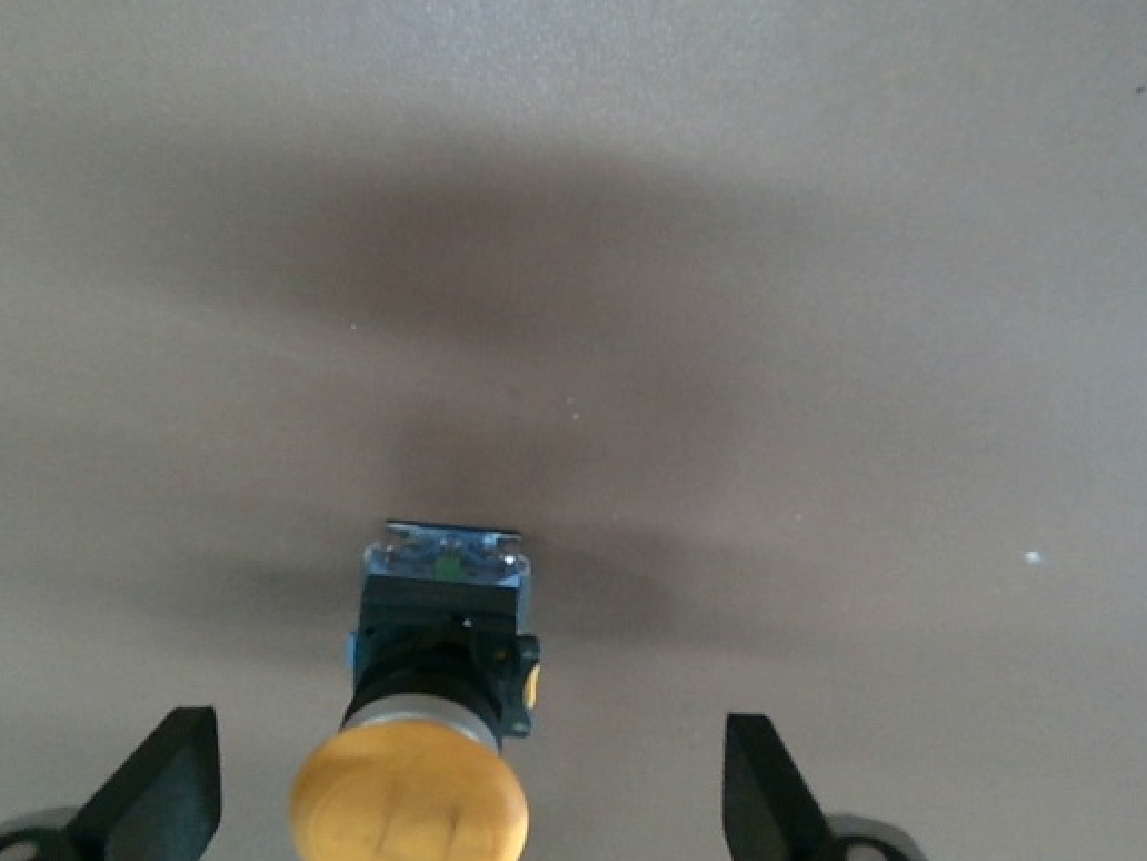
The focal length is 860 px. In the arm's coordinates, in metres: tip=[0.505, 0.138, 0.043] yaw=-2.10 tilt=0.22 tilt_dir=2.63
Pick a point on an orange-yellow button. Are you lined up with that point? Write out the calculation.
Orange-yellow button: at (412, 830)
Going straight down, the gripper lands at: (480, 735)
Offset right in the picture: about -0.009 m
Offset up in the picture: about 0.007 m, after correcting for the viewing angle (in raw pixels, the point is below the landing spot)
Picture right, in the arm's axes = (cos(yaw), sin(yaw)) = (cos(-2.10), sin(-2.10)) = (-0.505, -0.863)
Picture up, in the arm's axes = (-sin(yaw), cos(yaw)) = (0.863, -0.505)
Move = offset right * picture right + offset up * picture up = -0.009 * (-0.505, -0.863) + 0.007 * (0.863, -0.505) = (0.011, 0.004) m
Target = tip + move = (0.505, 0.138) + (0.011, 0.004) = (0.516, 0.142) m
Distance to move = sqrt(0.011^2 + 0.004^2) = 0.012 m
Lined up (within 0.02 m)? 0.012 < 0.02, so yes
